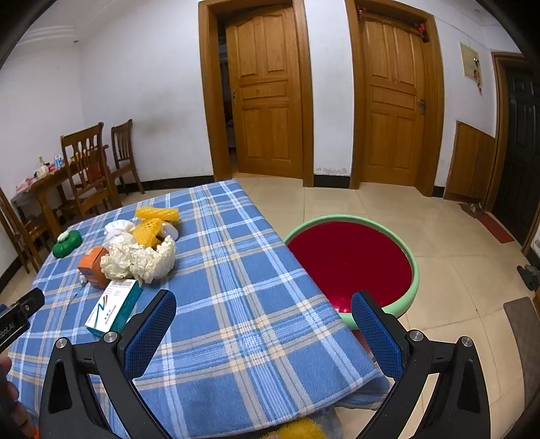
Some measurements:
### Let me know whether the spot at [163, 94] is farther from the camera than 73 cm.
Yep

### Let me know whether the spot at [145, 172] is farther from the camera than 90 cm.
Yep

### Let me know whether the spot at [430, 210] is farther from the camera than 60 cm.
Yep

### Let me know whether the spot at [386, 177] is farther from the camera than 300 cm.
Nope

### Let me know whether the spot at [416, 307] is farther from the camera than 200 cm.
Nope

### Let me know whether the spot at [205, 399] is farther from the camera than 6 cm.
Yep

